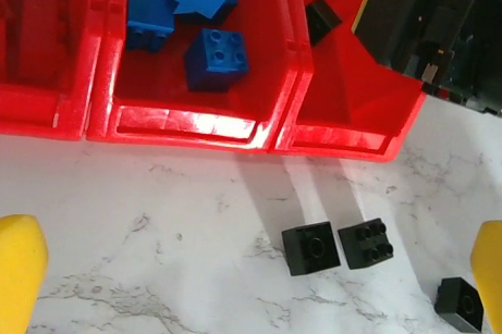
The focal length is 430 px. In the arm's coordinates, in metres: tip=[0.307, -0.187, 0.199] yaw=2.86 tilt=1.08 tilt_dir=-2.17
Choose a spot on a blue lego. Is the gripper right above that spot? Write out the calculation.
Blue lego: pixel (216, 58)
Where the gripper would land: (94, 289)
Error right in the image: about 0.045 m
Error up in the image: about 0.144 m
Image right, in the arm's axes = (cos(yaw), sin(yaw)) = (cos(2.86), sin(2.86)) = (-0.961, 0.278)
Image up, in the arm's axes = (-sin(yaw), cos(yaw)) = (-0.278, -0.961)
Move = error right * image right + error up * image up = 0.045 * (-0.961, 0.278) + 0.144 * (-0.278, -0.961) = (-0.083, -0.126) m
Goal = tip + move = (0.307, -0.187) + (-0.083, -0.126) = (0.224, -0.313) m
Length of the move = sqrt((-0.083)^2 + (-0.126)^2) = 0.151 m
Lined up (within 0.02 m)? 0.151 >= 0.02, so no
